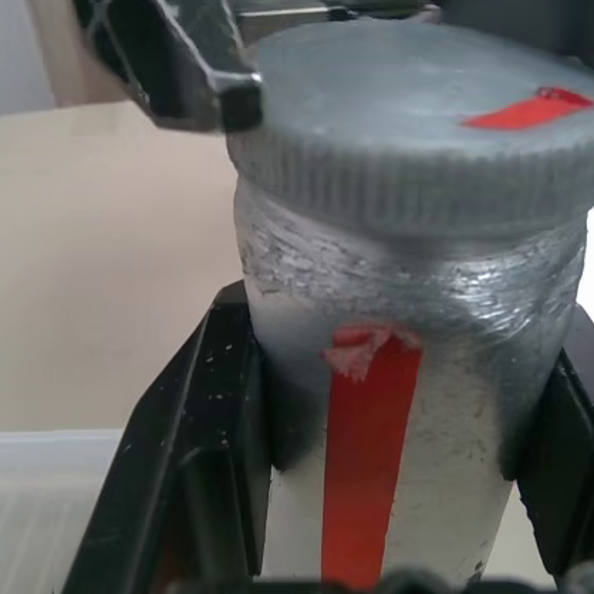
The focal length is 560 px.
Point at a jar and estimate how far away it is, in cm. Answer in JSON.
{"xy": [404, 381], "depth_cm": 6.0}
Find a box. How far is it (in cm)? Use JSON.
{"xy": [2, 509], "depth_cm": 22.5}
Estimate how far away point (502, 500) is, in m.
0.08
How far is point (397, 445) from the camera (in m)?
0.07
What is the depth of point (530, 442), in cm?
7.5
